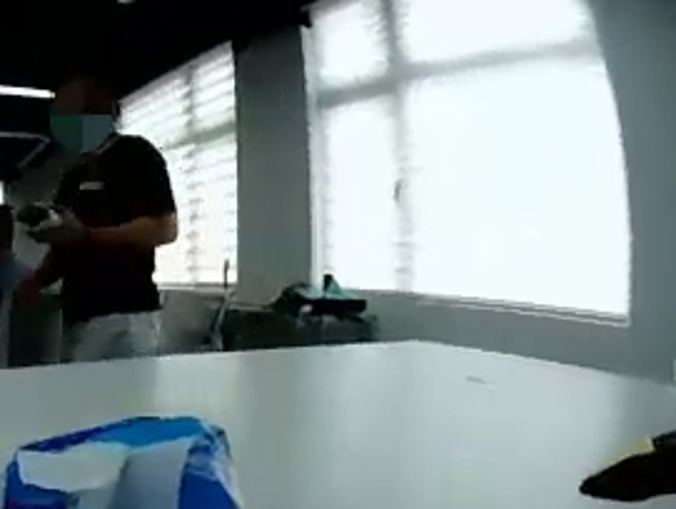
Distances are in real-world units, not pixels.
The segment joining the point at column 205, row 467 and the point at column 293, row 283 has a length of 284 cm.
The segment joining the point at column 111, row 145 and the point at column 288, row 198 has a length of 175 cm.
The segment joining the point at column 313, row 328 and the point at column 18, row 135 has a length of 457 cm.
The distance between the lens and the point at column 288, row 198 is 315 cm.
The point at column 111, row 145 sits 143 cm from the camera.
